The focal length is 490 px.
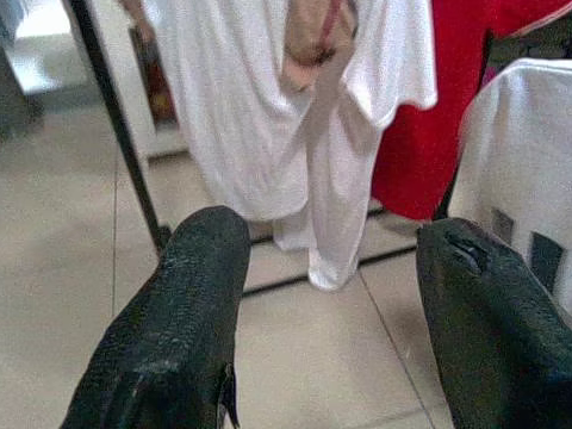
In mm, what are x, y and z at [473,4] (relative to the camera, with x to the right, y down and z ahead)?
(271, -303, 680)

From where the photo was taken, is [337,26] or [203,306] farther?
[337,26]

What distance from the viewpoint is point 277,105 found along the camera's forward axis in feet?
2.33

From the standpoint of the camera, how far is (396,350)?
0.94 metres

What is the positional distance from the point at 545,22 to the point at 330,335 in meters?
0.66

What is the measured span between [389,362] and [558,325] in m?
0.92

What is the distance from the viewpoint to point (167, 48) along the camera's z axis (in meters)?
0.74

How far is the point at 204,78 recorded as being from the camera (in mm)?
757

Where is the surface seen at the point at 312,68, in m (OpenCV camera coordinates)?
(0.036, -0.193, 0.635)

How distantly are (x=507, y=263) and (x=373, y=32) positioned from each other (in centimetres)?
59.9

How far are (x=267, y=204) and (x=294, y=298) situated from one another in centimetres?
25.3

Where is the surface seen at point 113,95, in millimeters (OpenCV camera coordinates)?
(-248, -171, 698)

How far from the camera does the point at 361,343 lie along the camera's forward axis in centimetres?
95.3

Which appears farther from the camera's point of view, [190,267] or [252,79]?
[252,79]

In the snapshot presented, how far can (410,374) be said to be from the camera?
0.91 m

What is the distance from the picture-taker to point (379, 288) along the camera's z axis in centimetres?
104.1

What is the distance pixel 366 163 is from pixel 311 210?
0.681 ft

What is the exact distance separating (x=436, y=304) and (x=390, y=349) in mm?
904

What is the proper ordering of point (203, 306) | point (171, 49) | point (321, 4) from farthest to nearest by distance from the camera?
point (171, 49) > point (321, 4) > point (203, 306)

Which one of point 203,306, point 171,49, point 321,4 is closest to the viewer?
point 203,306

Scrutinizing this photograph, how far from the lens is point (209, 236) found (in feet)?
0.27

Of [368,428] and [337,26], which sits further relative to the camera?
[368,428]

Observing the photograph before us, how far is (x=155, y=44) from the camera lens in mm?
757
